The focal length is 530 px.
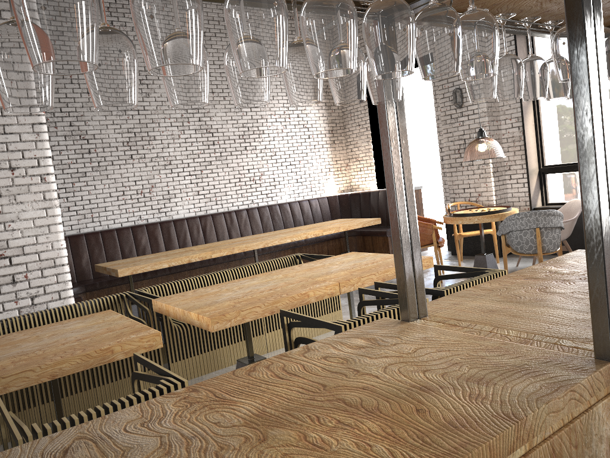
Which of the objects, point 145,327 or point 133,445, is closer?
point 133,445

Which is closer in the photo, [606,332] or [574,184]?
[606,332]

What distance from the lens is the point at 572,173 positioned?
750cm

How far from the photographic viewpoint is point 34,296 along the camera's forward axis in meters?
4.26

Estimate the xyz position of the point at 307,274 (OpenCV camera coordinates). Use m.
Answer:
(0.02, 0.45, 4.21)

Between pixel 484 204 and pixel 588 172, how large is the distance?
7.21 meters

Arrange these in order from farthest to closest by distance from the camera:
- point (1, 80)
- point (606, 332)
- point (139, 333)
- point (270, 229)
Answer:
point (270, 229) → point (139, 333) → point (606, 332) → point (1, 80)

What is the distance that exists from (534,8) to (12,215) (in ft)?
13.0

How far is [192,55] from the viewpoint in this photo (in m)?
0.73

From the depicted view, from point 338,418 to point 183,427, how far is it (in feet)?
1.03

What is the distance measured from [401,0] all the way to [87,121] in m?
7.81

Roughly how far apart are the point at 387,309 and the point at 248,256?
5.52 meters

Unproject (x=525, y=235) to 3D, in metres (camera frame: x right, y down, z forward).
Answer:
(2.28, 0.18, 5.46)

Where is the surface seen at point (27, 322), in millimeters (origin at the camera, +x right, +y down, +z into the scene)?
(-2157, 812, 4100)

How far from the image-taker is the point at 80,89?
25.7 feet

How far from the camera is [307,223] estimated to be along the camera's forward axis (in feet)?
31.4

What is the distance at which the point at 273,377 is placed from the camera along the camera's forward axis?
1.28 metres

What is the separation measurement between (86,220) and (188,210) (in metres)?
1.62

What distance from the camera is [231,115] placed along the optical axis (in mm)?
9315

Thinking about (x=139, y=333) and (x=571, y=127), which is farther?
(x=571, y=127)

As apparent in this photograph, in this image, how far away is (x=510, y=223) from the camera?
5552 mm

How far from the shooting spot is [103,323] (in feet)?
11.0

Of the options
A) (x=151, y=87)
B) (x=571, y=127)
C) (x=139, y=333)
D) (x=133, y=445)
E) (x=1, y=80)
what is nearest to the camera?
(x=1, y=80)
